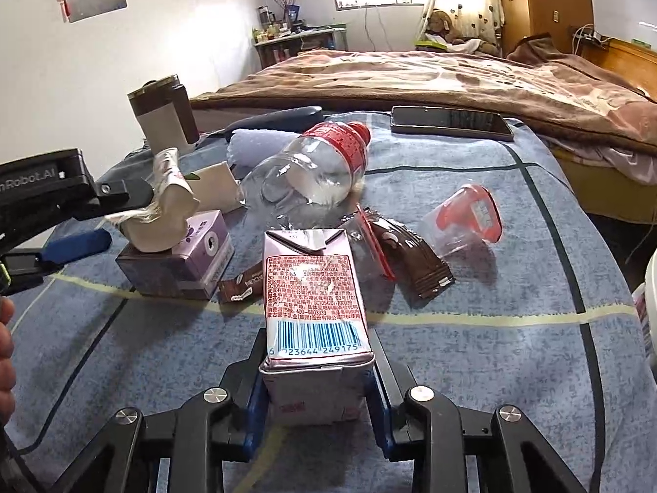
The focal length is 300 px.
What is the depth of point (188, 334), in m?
0.168
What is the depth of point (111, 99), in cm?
106.1
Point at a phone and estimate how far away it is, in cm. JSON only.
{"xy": [430, 121], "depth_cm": 32.7}
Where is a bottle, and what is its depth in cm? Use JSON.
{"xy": [291, 190], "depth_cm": 18.2}
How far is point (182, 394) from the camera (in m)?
0.138
